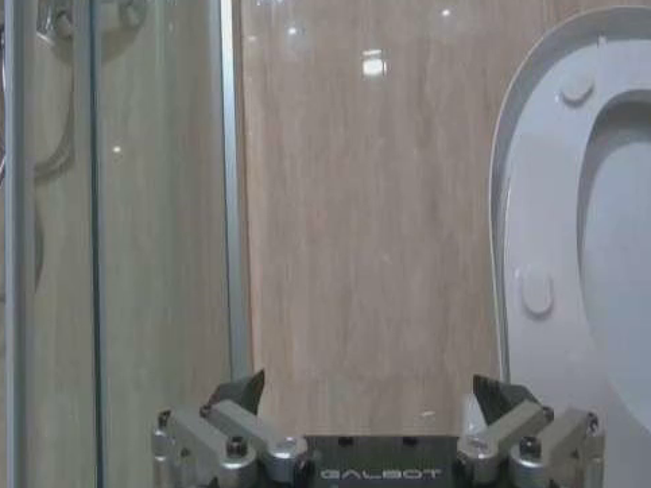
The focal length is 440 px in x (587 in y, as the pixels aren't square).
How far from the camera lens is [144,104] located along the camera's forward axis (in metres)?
0.550

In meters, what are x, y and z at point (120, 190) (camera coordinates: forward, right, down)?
(0.501, -0.226, -0.044)

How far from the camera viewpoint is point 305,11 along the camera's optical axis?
786 mm

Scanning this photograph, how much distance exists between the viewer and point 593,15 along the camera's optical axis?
0.531 metres

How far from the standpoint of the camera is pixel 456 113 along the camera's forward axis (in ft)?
2.375

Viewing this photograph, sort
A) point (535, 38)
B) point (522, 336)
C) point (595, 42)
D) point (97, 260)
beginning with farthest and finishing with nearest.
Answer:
point (535, 38)
point (595, 42)
point (97, 260)
point (522, 336)

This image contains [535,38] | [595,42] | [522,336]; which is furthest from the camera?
[535,38]

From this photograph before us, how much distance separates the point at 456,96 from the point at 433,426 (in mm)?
417

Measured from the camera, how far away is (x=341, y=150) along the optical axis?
29.40 inches

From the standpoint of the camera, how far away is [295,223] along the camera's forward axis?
754 mm

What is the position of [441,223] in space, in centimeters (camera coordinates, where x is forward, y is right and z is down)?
(72.4, 19.3, -2.6)

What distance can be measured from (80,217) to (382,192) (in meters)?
0.443

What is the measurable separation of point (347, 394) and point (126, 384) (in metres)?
0.352

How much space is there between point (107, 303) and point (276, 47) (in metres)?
0.459

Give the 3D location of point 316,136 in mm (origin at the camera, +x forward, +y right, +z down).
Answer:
(756, -16, -137)

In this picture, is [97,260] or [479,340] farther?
[479,340]

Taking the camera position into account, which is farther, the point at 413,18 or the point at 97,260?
the point at 413,18

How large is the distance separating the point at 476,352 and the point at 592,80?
1.189 feet

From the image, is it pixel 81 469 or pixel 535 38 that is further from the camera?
pixel 535 38

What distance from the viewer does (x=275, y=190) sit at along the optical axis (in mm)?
759

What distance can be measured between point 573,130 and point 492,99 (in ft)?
0.841

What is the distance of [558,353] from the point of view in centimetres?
36.6

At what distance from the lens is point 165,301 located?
605 millimetres
